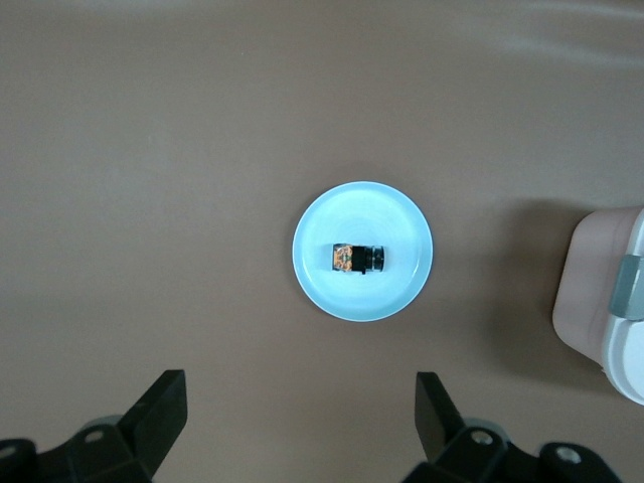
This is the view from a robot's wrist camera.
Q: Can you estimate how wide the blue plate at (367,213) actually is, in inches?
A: about 7.3 in
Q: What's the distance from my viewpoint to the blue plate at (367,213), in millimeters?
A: about 526 mm
